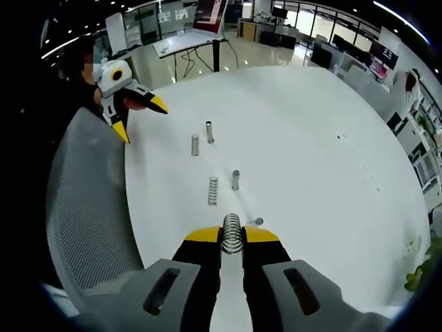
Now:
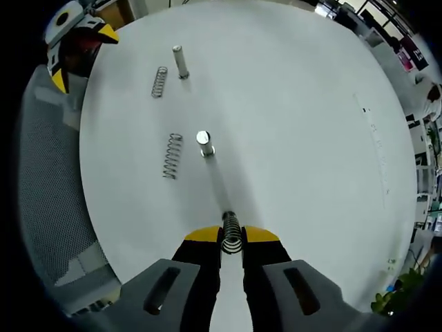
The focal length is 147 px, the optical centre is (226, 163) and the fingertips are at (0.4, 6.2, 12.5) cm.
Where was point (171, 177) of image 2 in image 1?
[214, 204]
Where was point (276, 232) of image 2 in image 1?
[277, 233]
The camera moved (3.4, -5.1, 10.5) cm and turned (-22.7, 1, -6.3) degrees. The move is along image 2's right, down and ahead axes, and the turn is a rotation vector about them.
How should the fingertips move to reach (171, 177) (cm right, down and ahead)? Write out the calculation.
Same point in image 1: (214, 204)
Lens distortion: small
With the camera's turn undone = (214, 204) rotated by (22.7, -1, 6.3) degrees = (211, 143)
Shift in x = 211 - 171 = 40 px
Pixels from centre = 211 - 226 = -15 px
Depth = (focal length × move right - pixels from centre × move ahead) / shift = (147 × 3.4 - (-15) × 10.5) / 40 = (499.8 - (-157.5)) / 40 = 657.3 / 40 = 16.4 cm
Right of the camera ≈ -6.5 cm
Down from the camera ≈ 1.6 cm
Offset = (right, down, depth) - fingertips = (-6.5, 1.6, 16.4) - (0.4, 6.2, 12.5) = (-6.9, -4.6, 3.9) cm
Between the fingers? no
